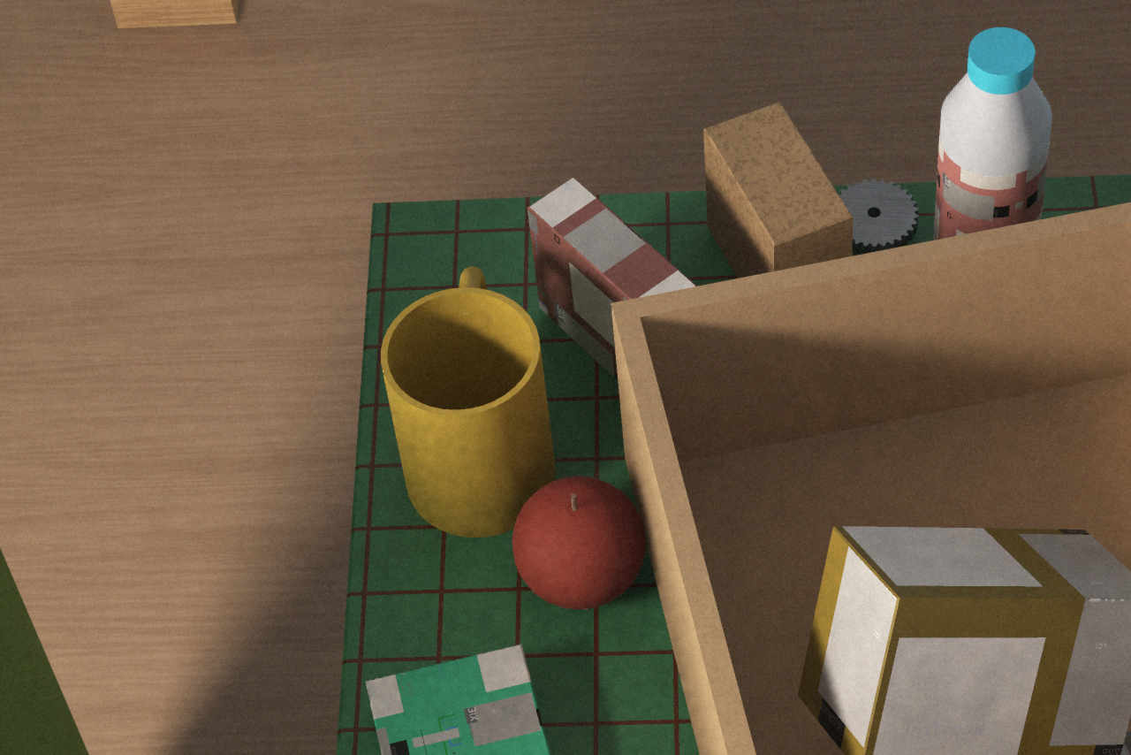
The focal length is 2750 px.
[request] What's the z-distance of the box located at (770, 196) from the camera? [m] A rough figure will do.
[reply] approx. 1.3 m
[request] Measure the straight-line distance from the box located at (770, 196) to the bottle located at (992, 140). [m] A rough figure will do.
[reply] approx. 0.1 m
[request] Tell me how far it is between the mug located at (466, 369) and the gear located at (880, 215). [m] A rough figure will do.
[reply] approx. 0.2 m
